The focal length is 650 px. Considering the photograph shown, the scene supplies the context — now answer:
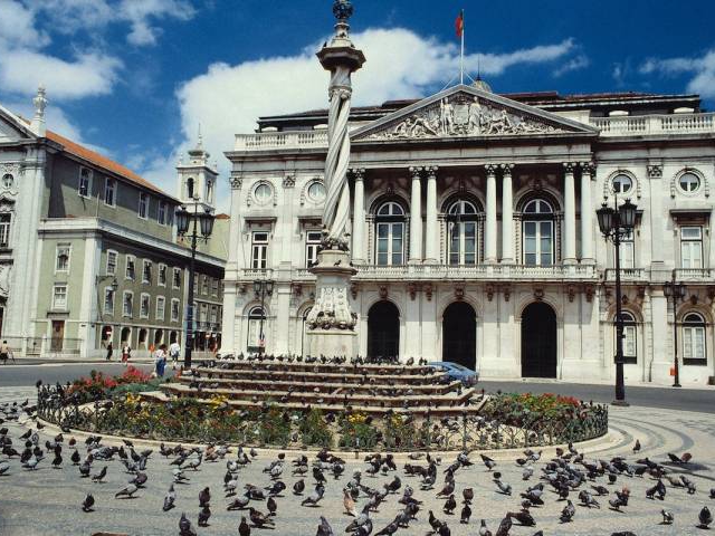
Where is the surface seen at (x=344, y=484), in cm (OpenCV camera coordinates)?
(-18, 310, 933)

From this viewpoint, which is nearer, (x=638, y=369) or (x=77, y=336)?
(x=638, y=369)

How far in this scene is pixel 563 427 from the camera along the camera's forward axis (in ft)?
43.4

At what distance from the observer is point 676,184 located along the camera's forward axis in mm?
41060

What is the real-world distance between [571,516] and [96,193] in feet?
190

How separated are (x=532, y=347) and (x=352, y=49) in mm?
27144

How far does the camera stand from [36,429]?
13.6 metres

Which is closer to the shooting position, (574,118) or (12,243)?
(574,118)

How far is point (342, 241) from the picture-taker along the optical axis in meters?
19.7

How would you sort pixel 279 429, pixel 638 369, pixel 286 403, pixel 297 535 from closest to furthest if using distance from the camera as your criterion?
pixel 297 535, pixel 279 429, pixel 286 403, pixel 638 369

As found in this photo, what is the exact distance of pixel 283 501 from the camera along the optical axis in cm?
824

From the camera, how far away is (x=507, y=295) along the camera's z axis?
1615 inches

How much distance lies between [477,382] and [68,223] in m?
35.3

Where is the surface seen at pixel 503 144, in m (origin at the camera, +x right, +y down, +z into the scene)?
(9.48, -8.03, 42.06)

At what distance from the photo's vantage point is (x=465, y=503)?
24.8 ft

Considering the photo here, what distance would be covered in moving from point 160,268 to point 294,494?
54.8m

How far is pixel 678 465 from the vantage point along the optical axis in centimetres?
1147

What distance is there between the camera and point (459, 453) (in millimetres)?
11159

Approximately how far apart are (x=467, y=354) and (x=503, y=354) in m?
2.64

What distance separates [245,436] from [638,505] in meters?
6.79

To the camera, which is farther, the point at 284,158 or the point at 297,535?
the point at 284,158

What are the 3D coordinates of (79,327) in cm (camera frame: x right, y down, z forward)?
(-2136, 460, 5038)

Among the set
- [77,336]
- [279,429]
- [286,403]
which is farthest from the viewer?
[77,336]
